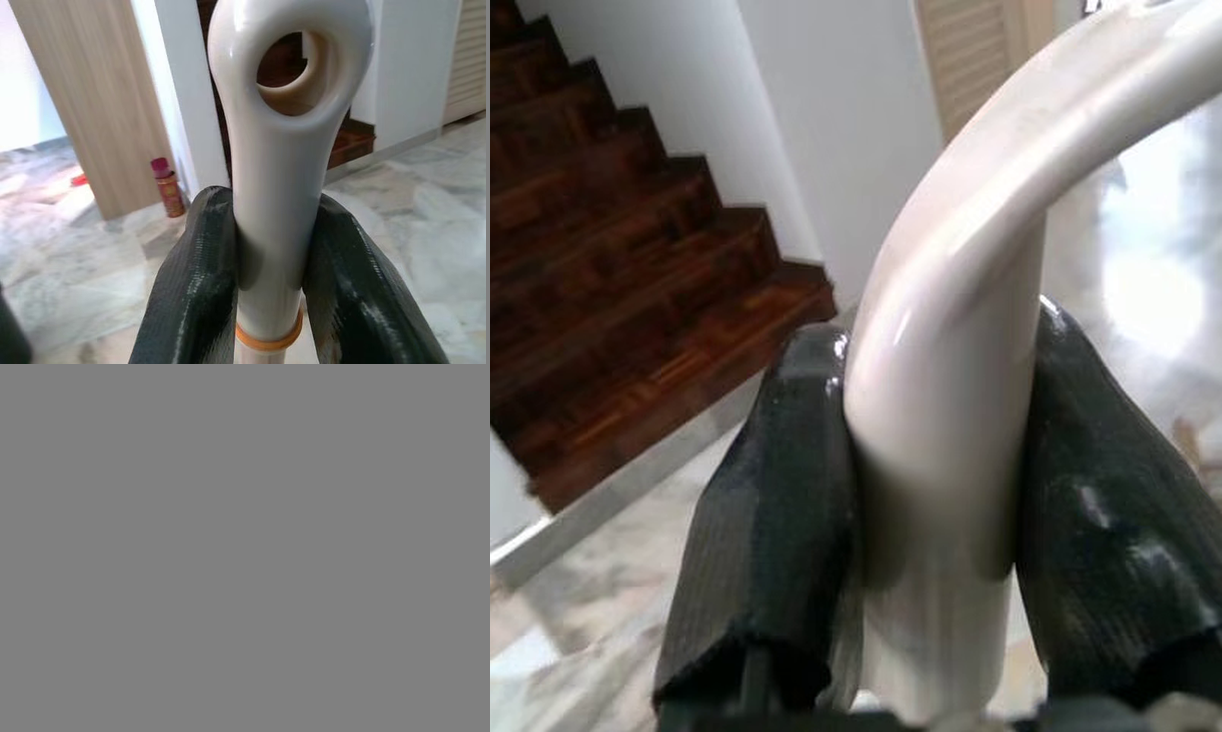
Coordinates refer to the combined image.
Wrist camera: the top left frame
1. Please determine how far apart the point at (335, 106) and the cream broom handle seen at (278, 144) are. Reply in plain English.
Around 0.5in, point to point.
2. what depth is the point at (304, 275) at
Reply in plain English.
About 3.3in from the camera.
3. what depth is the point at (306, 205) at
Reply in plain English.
Somewhere near 2.7in.
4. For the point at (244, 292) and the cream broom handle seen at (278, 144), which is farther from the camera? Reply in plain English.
The point at (244, 292).
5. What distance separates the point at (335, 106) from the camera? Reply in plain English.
2.4in or so.
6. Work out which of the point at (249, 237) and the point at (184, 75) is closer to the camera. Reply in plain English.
The point at (249, 237), by the look of it.
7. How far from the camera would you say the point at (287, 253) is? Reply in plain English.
Depth: 2.9in.
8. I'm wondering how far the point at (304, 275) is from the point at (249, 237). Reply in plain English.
Somewhere around 0.9in.
